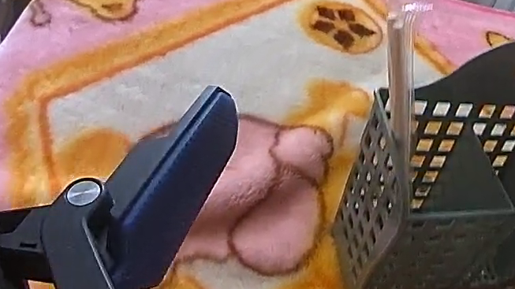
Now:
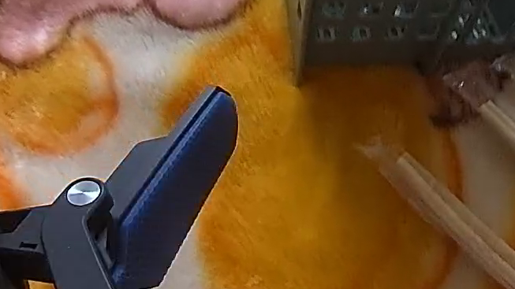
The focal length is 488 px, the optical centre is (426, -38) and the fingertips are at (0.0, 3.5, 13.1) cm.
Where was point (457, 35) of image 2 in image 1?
[464, 282]
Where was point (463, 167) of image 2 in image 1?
out of view
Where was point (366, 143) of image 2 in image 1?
out of view
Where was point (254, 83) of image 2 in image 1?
out of view
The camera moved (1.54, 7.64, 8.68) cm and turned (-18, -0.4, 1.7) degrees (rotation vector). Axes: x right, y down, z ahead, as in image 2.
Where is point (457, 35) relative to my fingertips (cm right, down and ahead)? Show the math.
Same point in image 1: (464, 282)
Lens distortion: too large to triangulate
Depth by eye ~ 21.0 cm
Right of the camera = (x - centre x) * depth / focal length = (457 - 426) * 21.0 / 488 = 1.3 cm
Down from the camera = (y - centre y) * depth / focal length = (35 - (-38)) * 21.0 / 488 = 3.1 cm
Offset = (right, down, depth) - fingertips = (1.3, 3.1, 21.0) - (0.0, 3.5, 13.1) = (1.3, -0.4, 7.9) cm
Would closing now pinch that exact spot? no
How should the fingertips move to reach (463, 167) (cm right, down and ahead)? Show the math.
Same point in image 1: out of view, so can't triangulate
Depth by eye ~ 18.6 cm
Right of the camera ~ 1.5 cm
Down from the camera ~ 8.4 cm
Offset = (right, down, depth) - fingertips = (1.5, 8.4, 18.6) - (0.0, 3.5, 13.1) = (1.5, 4.9, 5.5) cm
Would closing now pinch that exact spot? no
